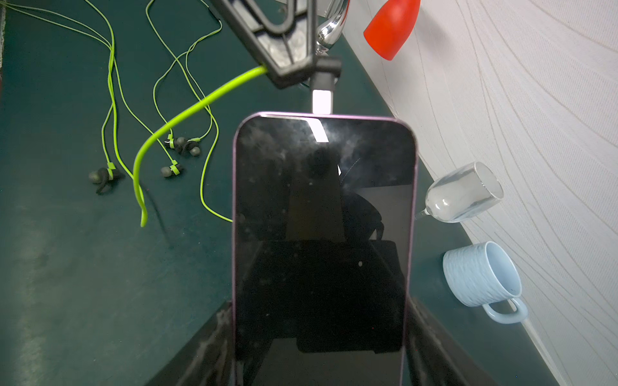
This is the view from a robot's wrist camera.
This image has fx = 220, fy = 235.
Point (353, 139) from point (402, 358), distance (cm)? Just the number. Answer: 8
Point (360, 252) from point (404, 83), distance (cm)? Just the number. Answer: 66
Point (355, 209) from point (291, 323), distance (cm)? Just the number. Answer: 5
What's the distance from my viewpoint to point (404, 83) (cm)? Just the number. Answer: 62
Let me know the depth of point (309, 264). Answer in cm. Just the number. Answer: 8
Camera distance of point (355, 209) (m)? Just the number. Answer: 0.08
